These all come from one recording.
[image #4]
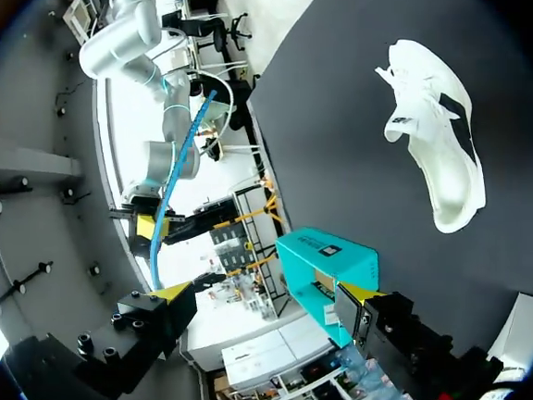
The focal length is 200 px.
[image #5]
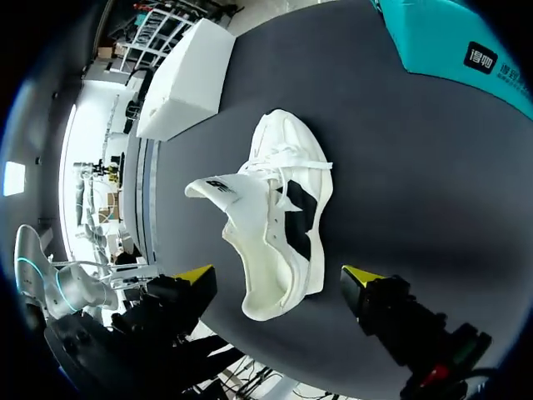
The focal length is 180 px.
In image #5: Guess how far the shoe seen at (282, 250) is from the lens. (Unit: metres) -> approx. 0.18 m
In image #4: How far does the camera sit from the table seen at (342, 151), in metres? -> approx. 0.48 m
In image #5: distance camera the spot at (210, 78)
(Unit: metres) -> approx. 0.32 m
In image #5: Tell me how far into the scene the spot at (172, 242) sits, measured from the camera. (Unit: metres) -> approx. 0.57 m
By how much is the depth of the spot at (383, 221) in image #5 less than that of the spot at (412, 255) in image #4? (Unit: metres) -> 0.13 m
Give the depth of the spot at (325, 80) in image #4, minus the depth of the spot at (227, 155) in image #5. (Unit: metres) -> 0.07 m
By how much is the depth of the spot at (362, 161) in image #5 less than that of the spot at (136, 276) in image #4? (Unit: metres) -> 2.26 m
